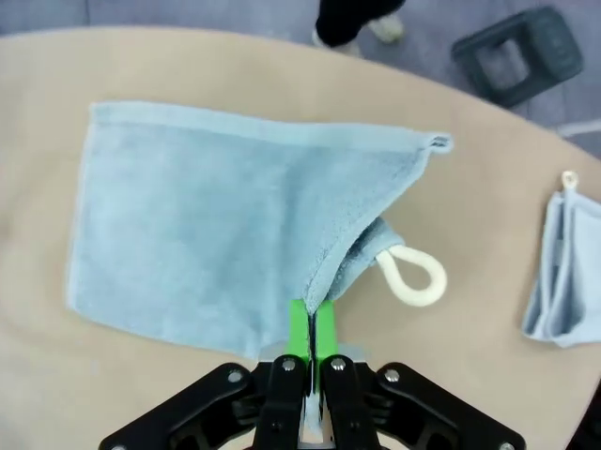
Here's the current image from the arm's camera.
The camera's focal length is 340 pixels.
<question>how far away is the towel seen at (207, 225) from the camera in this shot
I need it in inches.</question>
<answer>11.0</answer>
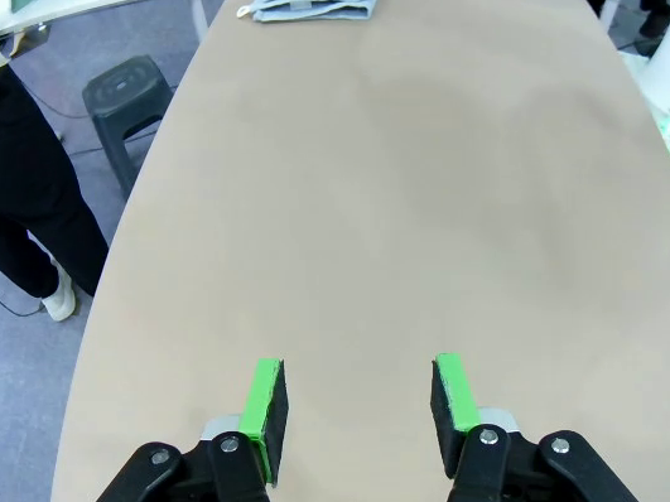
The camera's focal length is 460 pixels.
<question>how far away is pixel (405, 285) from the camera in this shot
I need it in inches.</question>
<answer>14.4</answer>
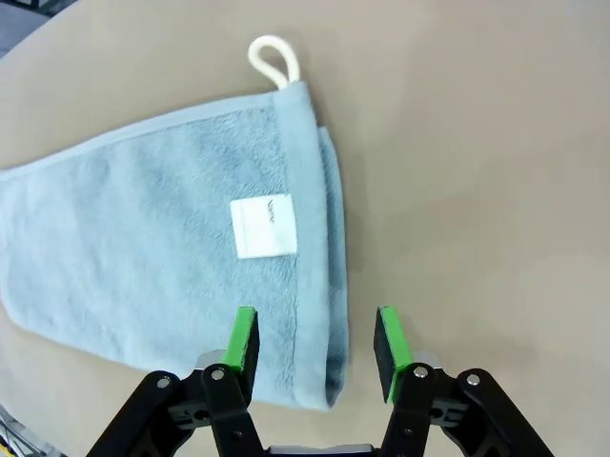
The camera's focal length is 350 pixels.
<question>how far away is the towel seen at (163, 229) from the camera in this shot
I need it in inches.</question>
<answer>8.2</answer>
